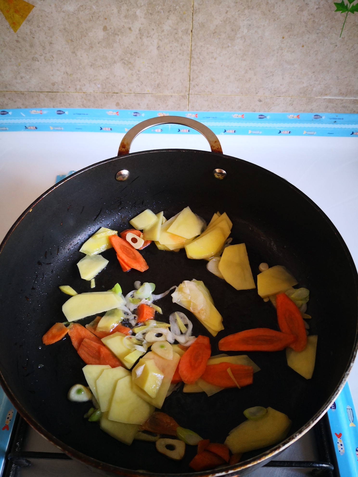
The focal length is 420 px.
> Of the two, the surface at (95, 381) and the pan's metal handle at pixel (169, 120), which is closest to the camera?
surface at (95, 381)
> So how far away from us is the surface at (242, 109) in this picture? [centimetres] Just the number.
50.4
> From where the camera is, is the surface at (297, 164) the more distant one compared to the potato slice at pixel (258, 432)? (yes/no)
yes
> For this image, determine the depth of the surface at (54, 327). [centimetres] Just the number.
38.6
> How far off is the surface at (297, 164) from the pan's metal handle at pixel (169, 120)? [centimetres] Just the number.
18.8
